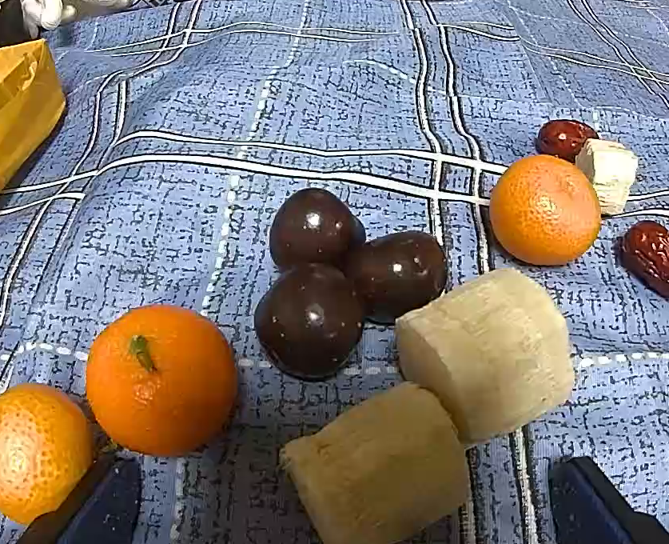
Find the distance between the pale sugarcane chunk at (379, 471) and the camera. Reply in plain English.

Relative to the camera, the pale sugarcane chunk at (379, 471) sits at a depth of 86 millimeters.

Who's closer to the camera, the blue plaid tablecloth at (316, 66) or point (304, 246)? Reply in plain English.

Weighing the blue plaid tablecloth at (316, 66) against point (304, 246) for camera distance, the nearer is point (304, 246).

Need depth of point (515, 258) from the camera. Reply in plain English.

Point (515, 258) has a depth from the camera of 148 millimeters.

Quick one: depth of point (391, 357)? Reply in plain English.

The camera is separated from point (391, 357) by 127 millimeters.

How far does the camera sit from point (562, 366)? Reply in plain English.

The depth at point (562, 366) is 98 millimeters.

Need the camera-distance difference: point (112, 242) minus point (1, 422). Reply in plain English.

Measured from the camera, point (112, 242) sits behind point (1, 422) by 63 millimeters.

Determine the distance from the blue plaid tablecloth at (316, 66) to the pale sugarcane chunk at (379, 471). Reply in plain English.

Between the blue plaid tablecloth at (316, 66) and the pale sugarcane chunk at (379, 471), the distance is 187 millimeters.

